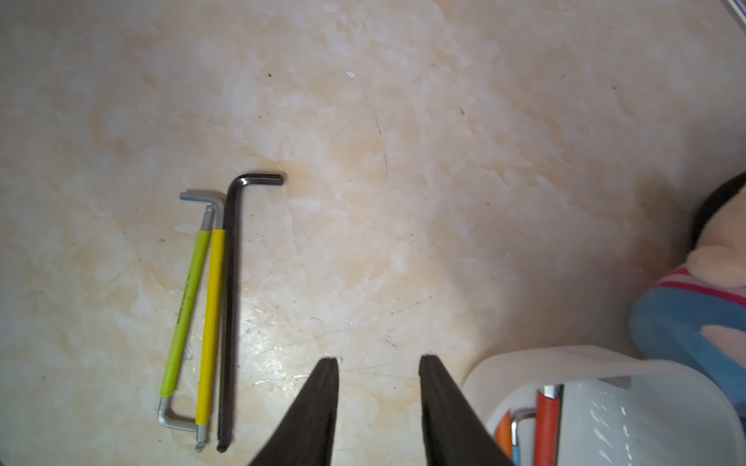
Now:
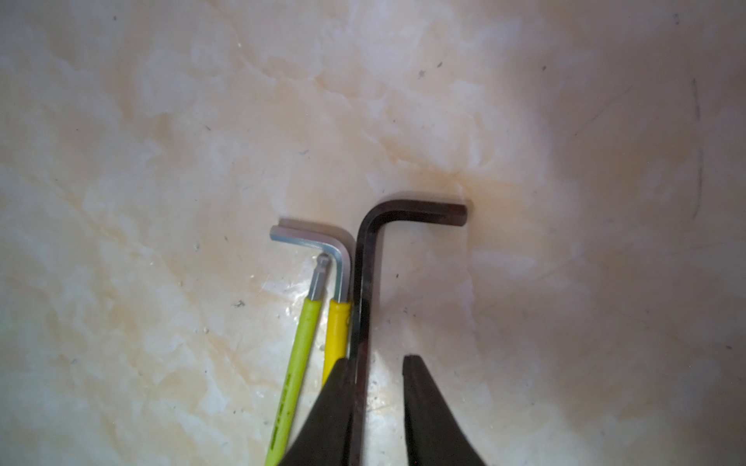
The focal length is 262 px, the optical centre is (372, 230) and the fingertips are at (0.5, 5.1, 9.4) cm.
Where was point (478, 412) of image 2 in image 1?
[300, 286]
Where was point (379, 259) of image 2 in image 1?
[241, 207]
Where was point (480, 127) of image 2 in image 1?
[288, 140]
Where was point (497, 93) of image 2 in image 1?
[295, 125]
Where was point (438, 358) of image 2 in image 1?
[276, 258]
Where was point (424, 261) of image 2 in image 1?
[265, 206]
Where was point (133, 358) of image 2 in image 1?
[86, 284]
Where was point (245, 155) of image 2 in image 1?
[167, 158]
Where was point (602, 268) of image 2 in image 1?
[351, 202]
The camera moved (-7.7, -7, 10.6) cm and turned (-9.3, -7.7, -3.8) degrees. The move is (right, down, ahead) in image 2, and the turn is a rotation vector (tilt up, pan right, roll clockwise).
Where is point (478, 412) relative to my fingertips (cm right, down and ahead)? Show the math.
Match in image 1: (300, 286)
Lens distortion: small
Without the rotation = (300, 286) rotated by (9.3, 7.7, 3.8) degrees = (336, 238)
Parallax in y = 238 - 412 = -174 px
Pixels from centre = 238 - 230 = 8 px
Depth = (focal length * move down - pixels from centre * move ahead) / parallax = (262 * (-7) - 8 * 10.6) / (-174) = (-1834 - 84.8) / (-174) = -1918.8 / (-174) = 11.0 cm
Right of the camera ~ 4.5 cm
Down from the camera ~ 7.1 cm
Offset = (right, down, depth) - fingertips = (4.5, 7.1, 11.0) - (0.5, 5.1, 9.4) = (4.0, 2.0, 1.6) cm
Is that point where the fingertips would close? no
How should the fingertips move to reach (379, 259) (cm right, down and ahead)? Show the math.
Match in image 1: (241, 207)
Lens distortion: small
Without the rotation = (241, 207) rotated by (9.3, 7.7, 3.8) degrees = (283, 158)
Parallax in y = 158 - 259 = -101 px
Pixels from centre = 158 - 230 = -72 px
Depth = (focal length * move down - pixels from centre * move ahead) / parallax = (262 * (-7) - (-72) * 10.6) / (-101) = (-1834 - (-763.2)) / (-101) = -1070.8 / (-101) = 10.6 cm
Right of the camera = (x - centre x) * depth / focal length = (379 - 372) * 10.6 / 262 = 0.3 cm
Down from the camera = (y - centre y) * depth / focal length = (259 - 230) * 10.6 / 262 = 1.2 cm
Offset = (right, down, depth) - fingertips = (0.3, 1.2, 10.6) - (0.5, 5.1, 9.4) = (-0.2, -3.9, 1.2) cm
Is that point where the fingertips would close? no
